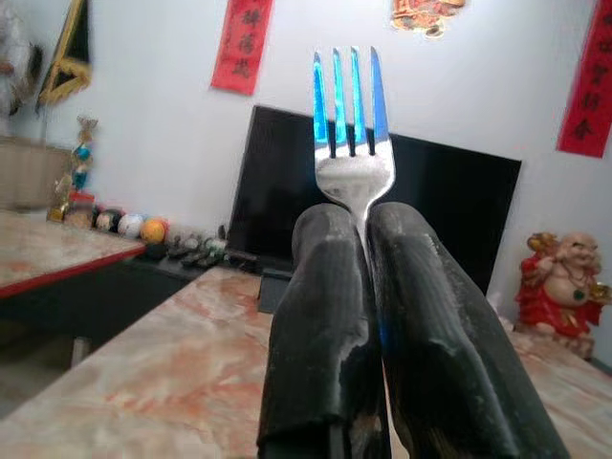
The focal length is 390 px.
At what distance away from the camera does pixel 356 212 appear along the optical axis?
0.342 feet

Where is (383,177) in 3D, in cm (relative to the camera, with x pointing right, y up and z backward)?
(2.3, 1.4, -11.4)

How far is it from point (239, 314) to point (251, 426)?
0.36 m

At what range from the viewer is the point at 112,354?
467mm

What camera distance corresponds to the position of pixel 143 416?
1.195 feet

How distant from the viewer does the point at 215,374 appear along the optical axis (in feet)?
1.56

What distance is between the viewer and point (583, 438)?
1.780 feet

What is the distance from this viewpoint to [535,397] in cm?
7.8

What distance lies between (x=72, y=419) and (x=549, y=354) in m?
1.06

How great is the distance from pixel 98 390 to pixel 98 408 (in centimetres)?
3.3

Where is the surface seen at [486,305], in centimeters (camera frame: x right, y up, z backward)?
(3.4, -1.5, -7.3)

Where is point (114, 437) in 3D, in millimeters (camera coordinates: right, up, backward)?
(-163, -181, -327)

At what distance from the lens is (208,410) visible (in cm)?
39.9

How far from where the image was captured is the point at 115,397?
0.38 m

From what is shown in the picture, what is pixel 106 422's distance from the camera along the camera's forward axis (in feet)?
1.13

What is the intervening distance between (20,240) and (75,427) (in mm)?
773
